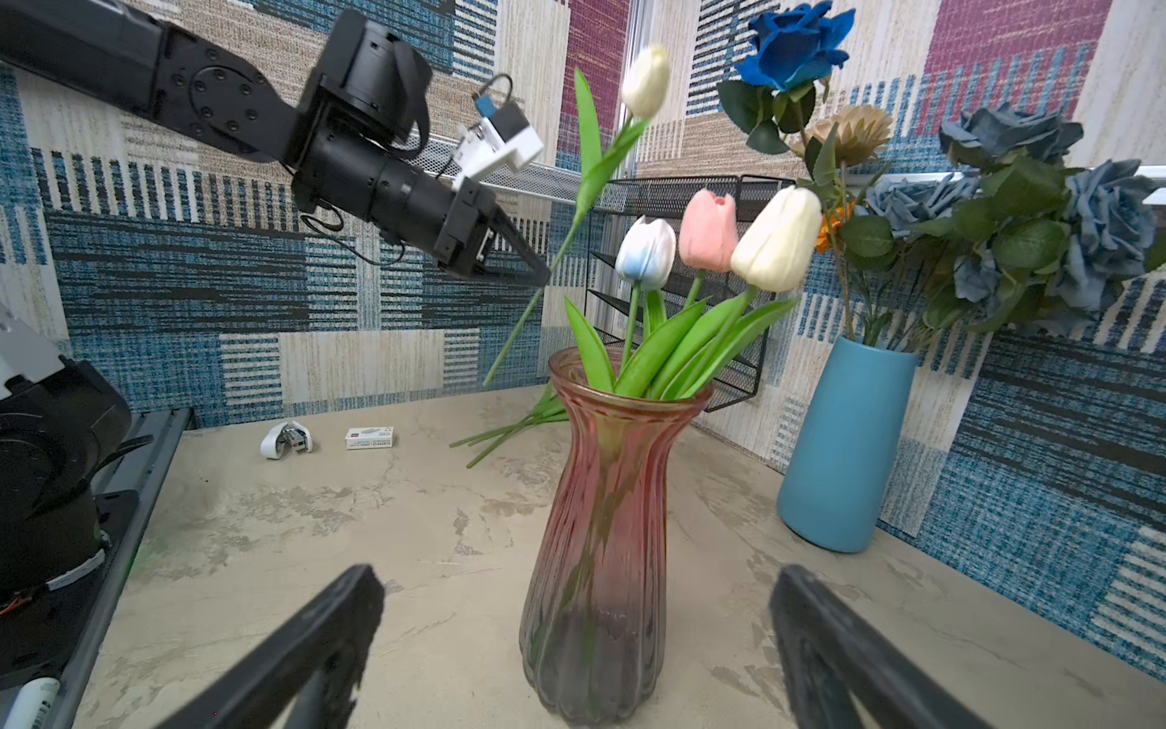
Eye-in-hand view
If someone behind the camera can't find the pink vase at 593,613, should I say check to the left or right of the white tulip at 775,249?
Answer: left
Would the gripper need to open wider for the white tulip at 775,249 than for the blue vase at 832,492?
Answer: no
Which fits the blank to make this false, farther from or closer to: 'the white tulip at 775,249 is ___ the camera than the blue vase at 832,492'?
Answer: farther from
If the image were cropped to keep only x < width / 2, would the white tulip at 775,249 be cut out?
Answer: yes
